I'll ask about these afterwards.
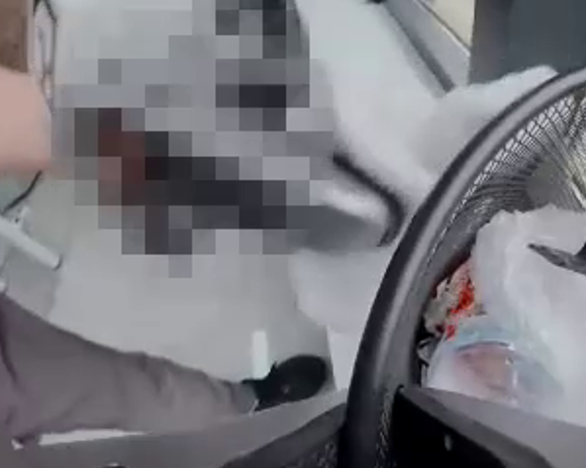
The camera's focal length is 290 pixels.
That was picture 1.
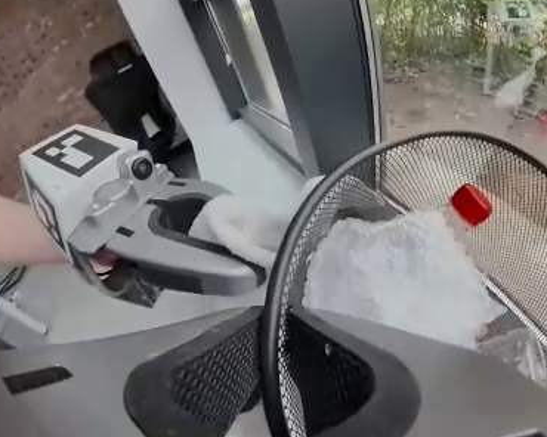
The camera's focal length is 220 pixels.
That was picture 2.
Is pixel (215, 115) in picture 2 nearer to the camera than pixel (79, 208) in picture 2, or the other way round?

Pixel (79, 208) in picture 2

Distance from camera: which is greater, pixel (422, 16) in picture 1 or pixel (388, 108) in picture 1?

Pixel (422, 16) in picture 1

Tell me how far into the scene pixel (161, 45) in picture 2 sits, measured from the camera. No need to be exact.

733 millimetres

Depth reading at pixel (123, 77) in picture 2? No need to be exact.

938 millimetres

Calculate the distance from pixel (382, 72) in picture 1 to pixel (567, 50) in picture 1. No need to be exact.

464 millimetres

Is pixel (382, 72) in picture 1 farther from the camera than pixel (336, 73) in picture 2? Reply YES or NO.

YES

